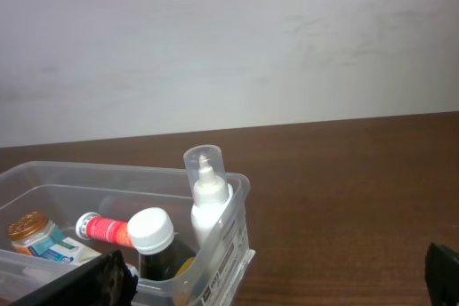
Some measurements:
Right or left: which way to slide the gripper toward the dark bottle located at (165, 253)?
Left.

Would you need to slide right to line up with the white bottle located at (212, 190)?
No.

If the hand keeps moving straight where it points, how far until the fingertips are level with the white bottle located at (212, 190) in inches?
4.9 inches.

What is the depth value of the dark bottle located at (165, 253) in inches?
8.1 inches.

